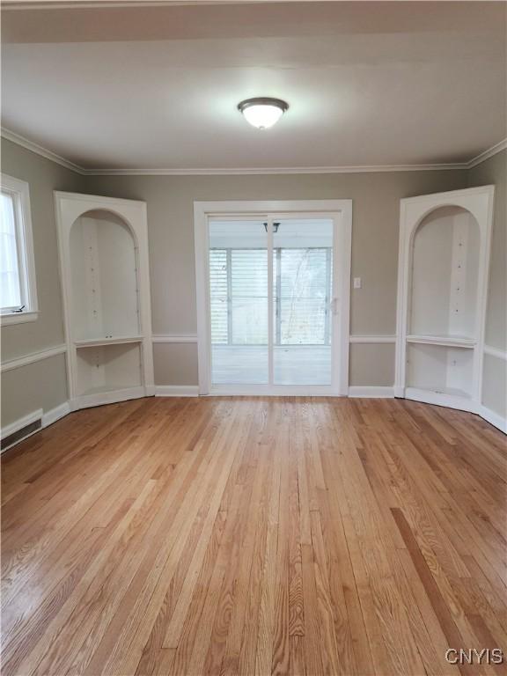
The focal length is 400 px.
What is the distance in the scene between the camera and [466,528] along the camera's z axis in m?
2.18

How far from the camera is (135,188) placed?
14.6 ft

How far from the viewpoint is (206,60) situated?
215cm

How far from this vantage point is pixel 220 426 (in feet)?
12.3

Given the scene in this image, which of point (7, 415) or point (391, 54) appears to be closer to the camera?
point (391, 54)

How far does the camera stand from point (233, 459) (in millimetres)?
3047

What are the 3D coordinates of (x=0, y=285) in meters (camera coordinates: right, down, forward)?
(-2.07, -0.43, 3.27)

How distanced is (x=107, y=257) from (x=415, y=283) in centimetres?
346

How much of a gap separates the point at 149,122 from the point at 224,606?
3.16 meters

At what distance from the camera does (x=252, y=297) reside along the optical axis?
4852 mm

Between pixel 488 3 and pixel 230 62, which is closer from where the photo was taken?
pixel 488 3

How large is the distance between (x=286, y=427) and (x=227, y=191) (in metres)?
2.63

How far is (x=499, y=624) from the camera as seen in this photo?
1.58 metres

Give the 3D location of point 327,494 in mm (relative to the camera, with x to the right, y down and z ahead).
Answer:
(473, 994, 2541)

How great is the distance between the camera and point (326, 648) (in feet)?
4.86

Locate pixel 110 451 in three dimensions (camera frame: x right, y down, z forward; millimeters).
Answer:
(-1152, 918, 3219)

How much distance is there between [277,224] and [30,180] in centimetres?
246

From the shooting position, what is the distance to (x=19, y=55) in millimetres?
2078

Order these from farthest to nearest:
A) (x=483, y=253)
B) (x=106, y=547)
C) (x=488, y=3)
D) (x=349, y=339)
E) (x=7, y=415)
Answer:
(x=349, y=339) → (x=483, y=253) → (x=7, y=415) → (x=106, y=547) → (x=488, y=3)

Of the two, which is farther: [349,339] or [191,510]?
[349,339]

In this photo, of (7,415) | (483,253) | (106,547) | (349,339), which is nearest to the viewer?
(106,547)

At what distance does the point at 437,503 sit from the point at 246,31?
257 centimetres

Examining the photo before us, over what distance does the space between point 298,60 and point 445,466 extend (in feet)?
9.14
